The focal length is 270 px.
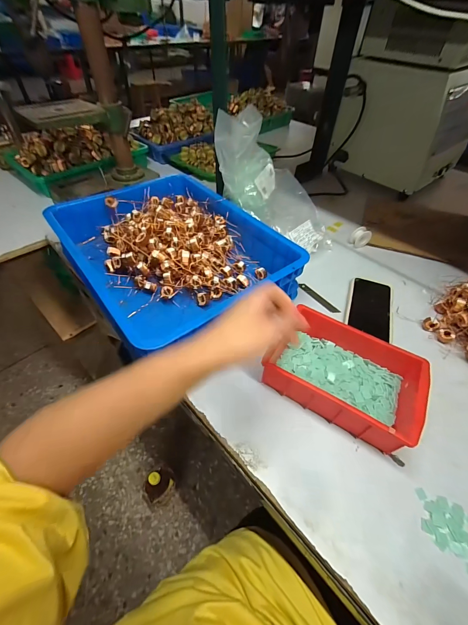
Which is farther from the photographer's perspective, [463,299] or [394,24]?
[394,24]

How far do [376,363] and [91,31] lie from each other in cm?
85.7

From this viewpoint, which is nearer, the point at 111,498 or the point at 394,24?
the point at 394,24

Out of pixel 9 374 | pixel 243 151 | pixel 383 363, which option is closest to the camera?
pixel 383 363

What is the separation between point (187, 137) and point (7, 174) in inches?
23.29

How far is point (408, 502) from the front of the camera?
311mm

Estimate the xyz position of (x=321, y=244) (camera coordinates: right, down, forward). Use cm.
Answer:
(20.5, -15.8, 62.5)

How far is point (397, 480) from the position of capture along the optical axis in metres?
0.33

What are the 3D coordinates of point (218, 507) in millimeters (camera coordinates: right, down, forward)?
(-49, 635, 872)

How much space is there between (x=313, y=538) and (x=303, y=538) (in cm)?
1.0

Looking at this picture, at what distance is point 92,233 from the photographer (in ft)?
1.97

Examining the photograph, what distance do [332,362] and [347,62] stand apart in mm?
819

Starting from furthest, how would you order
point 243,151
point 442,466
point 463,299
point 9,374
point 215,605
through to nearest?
1. point 9,374
2. point 243,151
3. point 463,299
4. point 442,466
5. point 215,605

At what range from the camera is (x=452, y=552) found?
0.928ft

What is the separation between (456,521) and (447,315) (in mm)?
321

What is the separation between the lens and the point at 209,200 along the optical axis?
0.60m

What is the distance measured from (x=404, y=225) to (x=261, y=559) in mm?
791

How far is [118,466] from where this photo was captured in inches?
37.45

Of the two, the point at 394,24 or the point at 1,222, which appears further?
the point at 1,222

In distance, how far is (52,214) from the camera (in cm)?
51.2

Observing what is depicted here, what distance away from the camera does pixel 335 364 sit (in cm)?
41.4

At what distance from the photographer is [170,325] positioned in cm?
46.6

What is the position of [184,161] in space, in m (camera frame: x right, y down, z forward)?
(-0.168, -0.512, 0.903)
